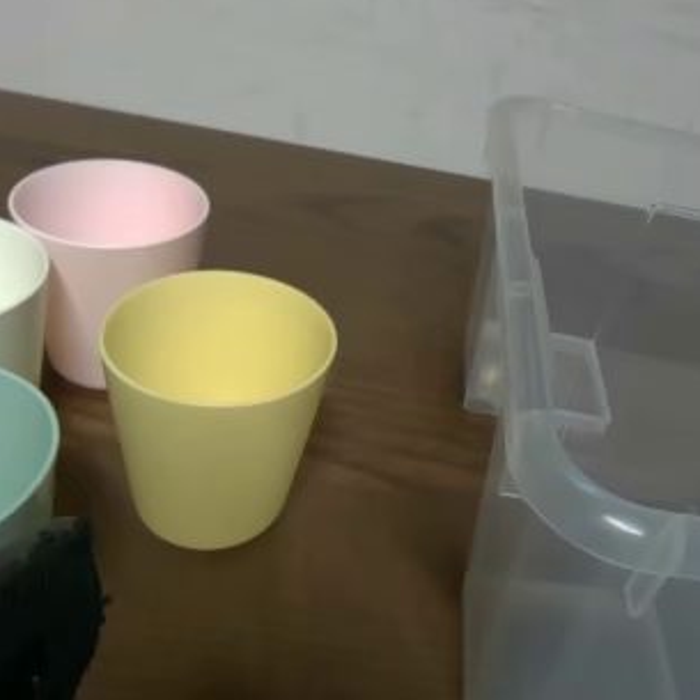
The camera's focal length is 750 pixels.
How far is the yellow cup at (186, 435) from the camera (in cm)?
27.4
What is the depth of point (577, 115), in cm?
36.1
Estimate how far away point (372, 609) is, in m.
0.272
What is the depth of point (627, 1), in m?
0.546
